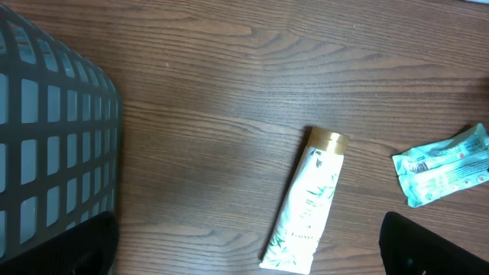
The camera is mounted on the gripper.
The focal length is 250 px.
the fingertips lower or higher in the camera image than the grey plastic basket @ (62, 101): Lower.
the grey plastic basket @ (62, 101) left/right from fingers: Left 13 centimeters.
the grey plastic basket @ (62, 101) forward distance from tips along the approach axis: 10 centimeters.
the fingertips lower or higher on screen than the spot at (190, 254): Higher.
